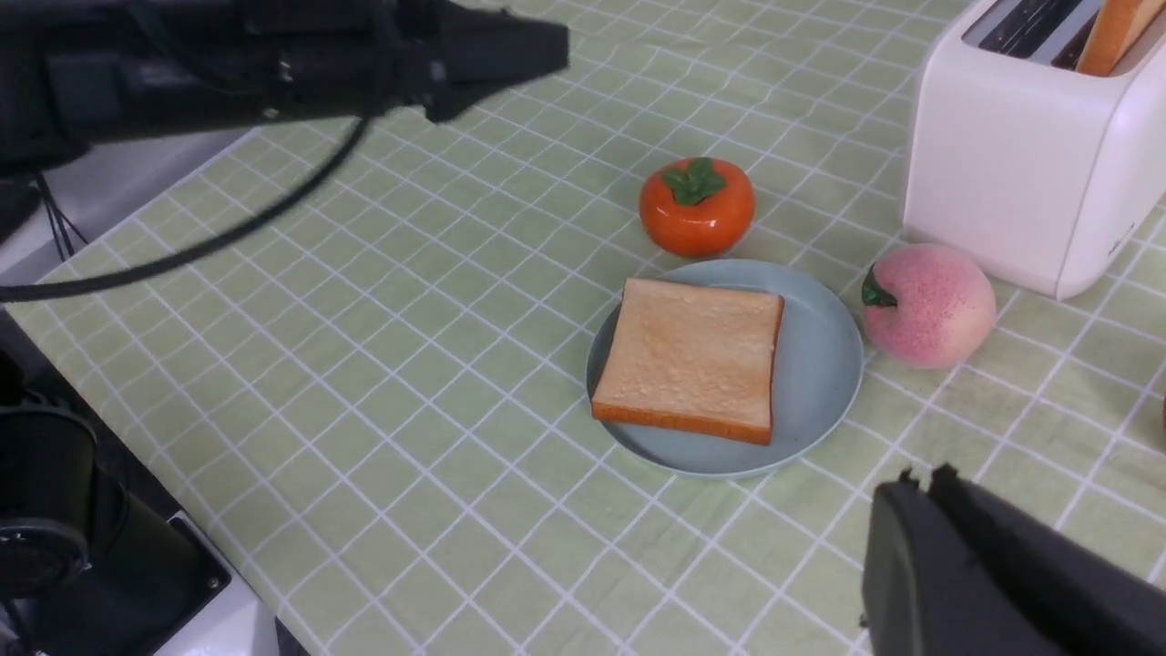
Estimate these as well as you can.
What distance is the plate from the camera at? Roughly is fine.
Roughly 0.57 meters.
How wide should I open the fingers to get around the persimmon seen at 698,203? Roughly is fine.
Probably around 0.09 meters.
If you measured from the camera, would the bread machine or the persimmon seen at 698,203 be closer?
The nearer one is the bread machine.
